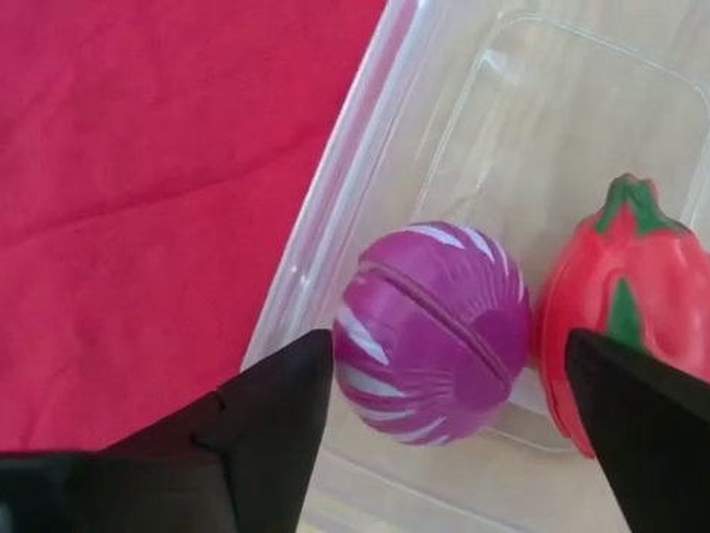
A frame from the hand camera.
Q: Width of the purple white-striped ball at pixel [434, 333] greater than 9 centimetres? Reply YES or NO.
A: NO
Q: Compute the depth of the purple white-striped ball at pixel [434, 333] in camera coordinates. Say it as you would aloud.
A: Ten centimetres
